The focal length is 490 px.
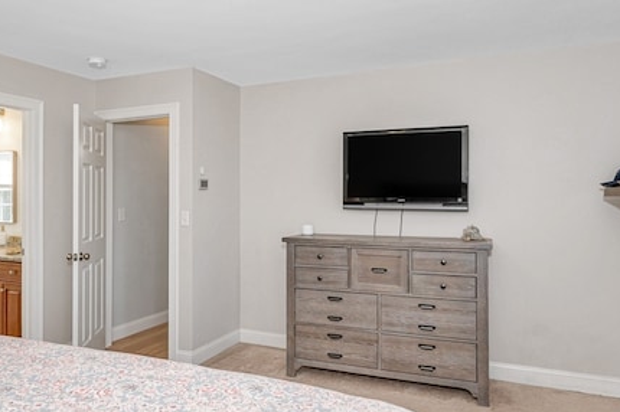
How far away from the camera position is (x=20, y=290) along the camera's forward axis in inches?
154

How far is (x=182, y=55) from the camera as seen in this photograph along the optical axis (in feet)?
11.8

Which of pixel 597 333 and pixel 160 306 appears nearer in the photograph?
pixel 597 333

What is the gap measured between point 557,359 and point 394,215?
5.08ft

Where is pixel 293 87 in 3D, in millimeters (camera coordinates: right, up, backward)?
(-155, 1077, -4405)

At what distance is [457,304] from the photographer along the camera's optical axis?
11.2 feet

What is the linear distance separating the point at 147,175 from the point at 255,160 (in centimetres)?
133

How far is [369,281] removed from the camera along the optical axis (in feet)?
11.9

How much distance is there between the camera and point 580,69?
3515 mm

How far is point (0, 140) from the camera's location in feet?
16.0

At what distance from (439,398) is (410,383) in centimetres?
28

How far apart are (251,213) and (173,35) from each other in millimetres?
1899

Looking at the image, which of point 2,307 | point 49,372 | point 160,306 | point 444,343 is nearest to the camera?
point 49,372

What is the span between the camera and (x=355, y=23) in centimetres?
301

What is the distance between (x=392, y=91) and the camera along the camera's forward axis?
405 centimetres

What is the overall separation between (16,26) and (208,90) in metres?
1.53

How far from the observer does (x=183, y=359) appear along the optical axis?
156 inches

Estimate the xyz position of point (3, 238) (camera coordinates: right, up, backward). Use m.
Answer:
(-3.08, -0.32, -4.81)

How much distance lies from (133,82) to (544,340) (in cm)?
384

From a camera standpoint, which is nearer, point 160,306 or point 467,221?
point 467,221

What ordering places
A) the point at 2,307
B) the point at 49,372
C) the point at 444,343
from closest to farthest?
the point at 49,372
the point at 444,343
the point at 2,307

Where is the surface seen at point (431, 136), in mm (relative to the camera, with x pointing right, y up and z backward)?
(923, 536, -3776)

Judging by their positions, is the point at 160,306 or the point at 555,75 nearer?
the point at 555,75
